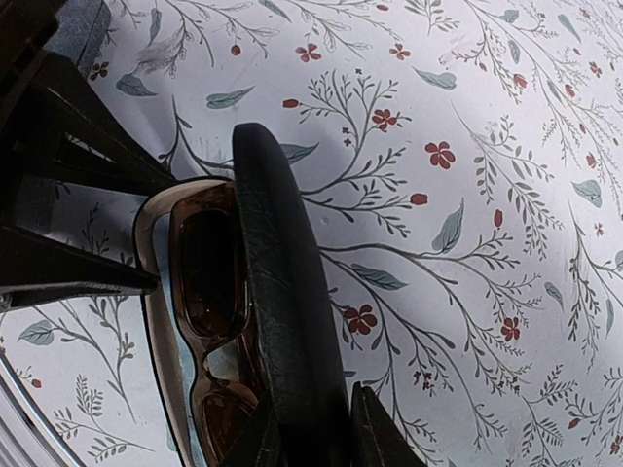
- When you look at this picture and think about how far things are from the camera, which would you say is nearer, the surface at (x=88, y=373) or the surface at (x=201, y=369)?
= surface at (x=201, y=369)
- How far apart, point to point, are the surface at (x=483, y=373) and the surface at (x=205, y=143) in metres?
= 0.191
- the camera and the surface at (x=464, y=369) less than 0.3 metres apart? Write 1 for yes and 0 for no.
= 1
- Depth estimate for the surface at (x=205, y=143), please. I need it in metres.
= 0.160
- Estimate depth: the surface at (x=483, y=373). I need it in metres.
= 0.153
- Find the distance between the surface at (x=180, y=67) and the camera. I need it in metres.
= 0.165
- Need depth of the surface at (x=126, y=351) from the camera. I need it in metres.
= 0.144
